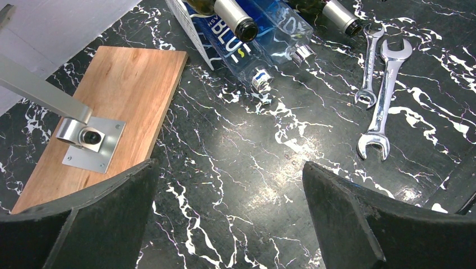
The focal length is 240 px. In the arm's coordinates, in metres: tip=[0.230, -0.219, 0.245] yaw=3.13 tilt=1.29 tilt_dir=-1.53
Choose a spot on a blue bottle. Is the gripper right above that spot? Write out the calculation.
Blue bottle: pixel (284, 33)
Where the gripper would land: (261, 210)
Gap right in the picture ≈ 0.057 m
Gap up in the picture ≈ 0.265 m
Picture right, in the arm's axes = (cos(yaw), sin(yaw)) = (cos(3.13), sin(3.13)) = (-1.000, 0.012)
Picture up, in the arm's axes = (-sin(yaw), cos(yaw)) = (-0.012, -1.000)
Move = gap right * picture right + gap up * picture up = 0.057 * (-1.000, 0.012) + 0.265 * (-0.012, -1.000) = (-0.060, -0.264) m
New position = tip + move = (0.230, -0.219) + (-0.060, -0.264) = (0.170, -0.483) m
Length of the move = sqrt((-0.060)^2 + (-0.264)^2) = 0.271 m
Lined up (within 0.02 m)? 0.271 >= 0.02, so no
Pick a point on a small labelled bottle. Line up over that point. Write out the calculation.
Small labelled bottle: pixel (240, 22)
Where the gripper would land: (261, 210)
Gap right in the picture ≈ -0.001 m
Gap up in the picture ≈ 0.201 m
Picture right, in the arm's axes = (cos(yaw), sin(yaw)) = (cos(3.13), sin(3.13)) = (-1.000, 0.012)
Picture up, in the arm's axes = (-sin(yaw), cos(yaw)) = (-0.012, -1.000)
Move = gap right * picture right + gap up * picture up = -0.001 * (-1.000, 0.012) + 0.201 * (-0.012, -1.000) = (-0.001, -0.201) m
New position = tip + move = (0.230, -0.219) + (-0.001, -0.201) = (0.229, -0.420) m
Length of the move = sqrt((-0.001)^2 + (-0.201)^2) = 0.201 m
Lined up before the move (within 0.02 m)? 0.201 >= 0.02, so no
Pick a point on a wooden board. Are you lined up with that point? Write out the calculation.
Wooden board: pixel (126, 89)
Where the gripper would land: (261, 210)
Gap right in the picture ≈ -0.253 m
Gap up in the picture ≈ 0.234 m
Picture right, in the arm's axes = (cos(yaw), sin(yaw)) = (cos(3.13), sin(3.13)) = (-1.000, 0.012)
Picture up, in the arm's axes = (-sin(yaw), cos(yaw)) = (-0.012, -1.000)
Move = gap right * picture right + gap up * picture up = -0.253 * (-1.000, 0.012) + 0.234 * (-0.012, -1.000) = (0.250, -0.237) m
New position = tip + move = (0.230, -0.219) + (0.250, -0.237) = (0.480, -0.456) m
Length of the move = sqrt(0.250^2 + (-0.237)^2) = 0.344 m
Lined up (within 0.02 m)? 0.344 >= 0.02, so no
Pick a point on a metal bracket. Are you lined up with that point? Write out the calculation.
Metal bracket: pixel (88, 159)
Where the gripper would land: (261, 210)
Gap right in the picture ≈ -0.303 m
Gap up in the picture ≈ 0.091 m
Picture right, in the arm's axes = (cos(yaw), sin(yaw)) = (cos(3.13), sin(3.13)) = (-1.000, 0.012)
Picture up, in the arm's axes = (-sin(yaw), cos(yaw)) = (-0.012, -1.000)
Move = gap right * picture right + gap up * picture up = -0.303 * (-1.000, 0.012) + 0.091 * (-0.012, -1.000) = (0.302, -0.095) m
New position = tip + move = (0.230, -0.219) + (0.302, -0.095) = (0.532, -0.314) m
Length of the move = sqrt(0.302^2 + (-0.095)^2) = 0.317 m
Lined up (within 0.02 m)? 0.317 >= 0.02, so no
